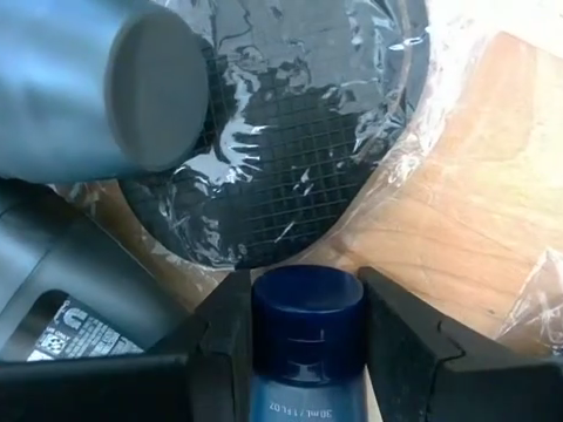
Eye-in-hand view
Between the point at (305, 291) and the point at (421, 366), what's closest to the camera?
the point at (421, 366)
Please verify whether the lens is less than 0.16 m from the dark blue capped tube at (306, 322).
yes
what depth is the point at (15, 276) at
0.08 m
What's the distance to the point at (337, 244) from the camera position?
0.10 m
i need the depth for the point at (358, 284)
0.09 m
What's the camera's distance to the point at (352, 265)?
0.10 m
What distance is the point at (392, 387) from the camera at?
0.08 m
